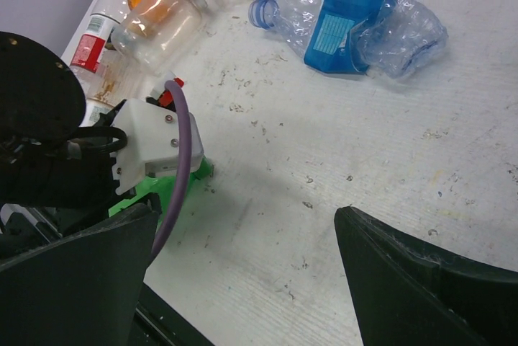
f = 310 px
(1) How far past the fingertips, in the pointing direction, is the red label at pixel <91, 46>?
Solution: 13.9 in.
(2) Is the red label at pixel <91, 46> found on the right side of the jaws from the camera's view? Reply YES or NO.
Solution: NO.
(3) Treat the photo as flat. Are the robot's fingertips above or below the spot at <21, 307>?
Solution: Above.
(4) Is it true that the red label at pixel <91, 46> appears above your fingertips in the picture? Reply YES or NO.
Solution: YES.
